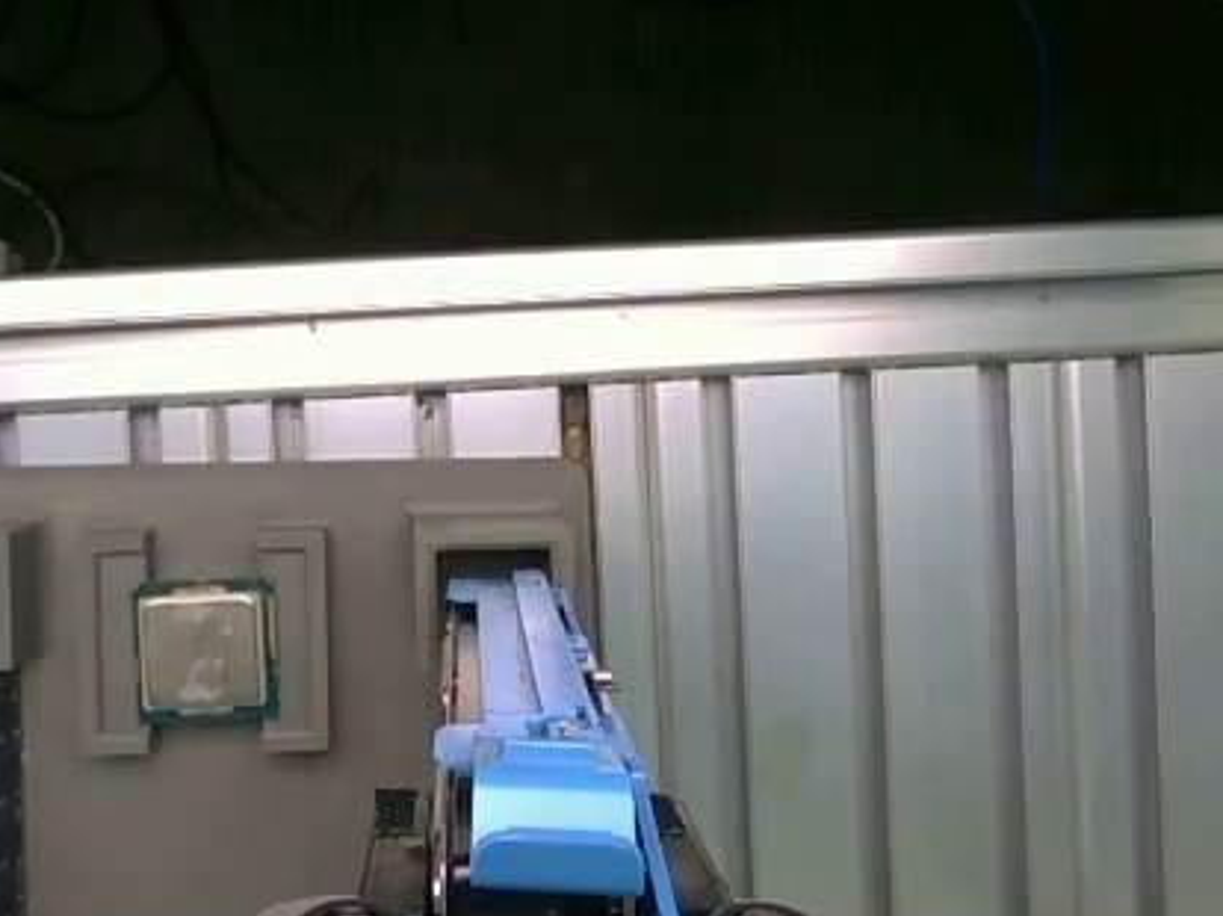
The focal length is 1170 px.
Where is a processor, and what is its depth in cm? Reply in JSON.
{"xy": [202, 651], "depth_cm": 30.5}
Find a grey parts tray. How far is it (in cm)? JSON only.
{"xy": [326, 849], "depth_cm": 31.9}
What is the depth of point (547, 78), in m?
1.15
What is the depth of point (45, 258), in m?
1.14
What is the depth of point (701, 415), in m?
0.33
